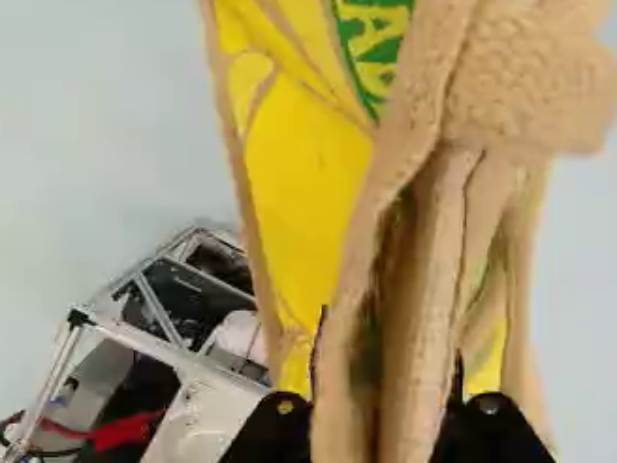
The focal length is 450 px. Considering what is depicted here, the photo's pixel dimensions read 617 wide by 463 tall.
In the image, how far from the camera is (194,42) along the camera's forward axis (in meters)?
1.095

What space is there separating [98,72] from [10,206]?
1.355 ft

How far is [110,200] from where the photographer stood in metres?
1.224

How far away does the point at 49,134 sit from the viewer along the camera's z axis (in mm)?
1192

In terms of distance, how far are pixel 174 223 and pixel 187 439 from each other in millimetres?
640

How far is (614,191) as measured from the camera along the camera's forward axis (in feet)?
3.552

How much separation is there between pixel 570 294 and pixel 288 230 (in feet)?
3.859

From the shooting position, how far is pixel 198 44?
3.594 feet

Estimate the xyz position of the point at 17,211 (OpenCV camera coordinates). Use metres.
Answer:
(-0.716, -0.052, 1.256)

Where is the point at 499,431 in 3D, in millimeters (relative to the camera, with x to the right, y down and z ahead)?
(49, 52, 112)

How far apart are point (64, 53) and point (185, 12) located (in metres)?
0.300

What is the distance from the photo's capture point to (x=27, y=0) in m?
1.110

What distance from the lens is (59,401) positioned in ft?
2.620

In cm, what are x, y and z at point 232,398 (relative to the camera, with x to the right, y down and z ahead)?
(-10.0, 22.7, 64.9)

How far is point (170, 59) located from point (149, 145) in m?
0.214

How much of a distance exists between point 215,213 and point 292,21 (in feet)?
3.401

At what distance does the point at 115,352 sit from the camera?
2.662 feet

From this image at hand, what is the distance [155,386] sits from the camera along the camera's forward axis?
2.643 ft
